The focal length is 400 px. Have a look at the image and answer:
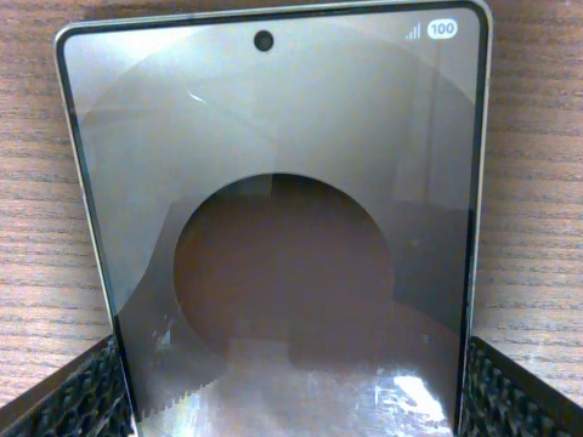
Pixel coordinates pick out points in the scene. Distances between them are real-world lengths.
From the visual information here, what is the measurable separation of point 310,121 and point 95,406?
67 millimetres

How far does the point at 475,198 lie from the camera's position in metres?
0.074

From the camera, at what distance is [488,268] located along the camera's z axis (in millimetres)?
88

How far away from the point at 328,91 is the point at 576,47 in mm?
50

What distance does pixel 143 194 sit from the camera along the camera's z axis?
0.077 m

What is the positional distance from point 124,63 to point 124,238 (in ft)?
0.109

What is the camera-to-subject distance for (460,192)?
0.243 ft

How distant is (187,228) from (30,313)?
51 millimetres

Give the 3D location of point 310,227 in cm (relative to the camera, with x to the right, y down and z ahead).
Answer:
(0.4, 0.2, 7.8)

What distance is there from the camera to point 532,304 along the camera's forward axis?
9.0 cm

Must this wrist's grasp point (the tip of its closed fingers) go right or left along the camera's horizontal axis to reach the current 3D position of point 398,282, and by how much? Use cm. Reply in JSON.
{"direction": "right", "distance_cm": 2.0}

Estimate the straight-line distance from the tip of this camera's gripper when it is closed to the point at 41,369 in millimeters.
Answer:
66

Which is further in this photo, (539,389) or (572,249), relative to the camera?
(572,249)

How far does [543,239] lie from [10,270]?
0.122m

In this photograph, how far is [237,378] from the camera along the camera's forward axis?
0.088 meters

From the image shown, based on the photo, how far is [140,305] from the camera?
84mm

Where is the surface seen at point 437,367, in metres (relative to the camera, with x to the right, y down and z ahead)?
(0.032, 0.032, 0.084)

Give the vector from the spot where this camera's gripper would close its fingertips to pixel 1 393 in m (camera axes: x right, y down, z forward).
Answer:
(-0.077, 0.012, 0.009)

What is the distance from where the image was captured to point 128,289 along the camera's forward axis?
0.274ft

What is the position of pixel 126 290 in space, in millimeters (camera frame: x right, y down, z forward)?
(-34, 15, 84)

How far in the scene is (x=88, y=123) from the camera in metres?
0.074
